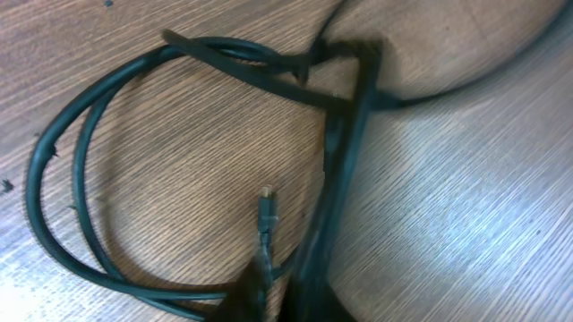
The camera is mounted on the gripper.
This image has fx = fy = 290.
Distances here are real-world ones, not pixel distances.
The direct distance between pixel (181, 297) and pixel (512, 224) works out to 0.255 metres.
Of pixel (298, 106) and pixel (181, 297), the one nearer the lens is pixel (181, 297).
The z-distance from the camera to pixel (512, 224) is 0.234 metres.
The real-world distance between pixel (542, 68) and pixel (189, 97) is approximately 0.314 metres.
